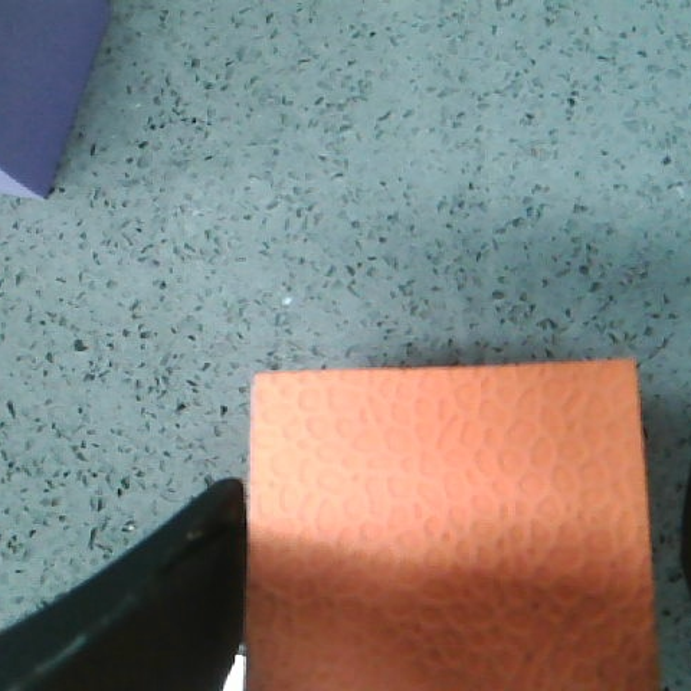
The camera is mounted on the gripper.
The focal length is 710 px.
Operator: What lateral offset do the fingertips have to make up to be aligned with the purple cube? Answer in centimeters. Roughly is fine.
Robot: 10 to the left
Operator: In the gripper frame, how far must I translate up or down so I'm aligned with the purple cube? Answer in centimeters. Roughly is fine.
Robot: 8 up
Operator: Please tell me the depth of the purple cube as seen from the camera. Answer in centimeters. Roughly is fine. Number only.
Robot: 17
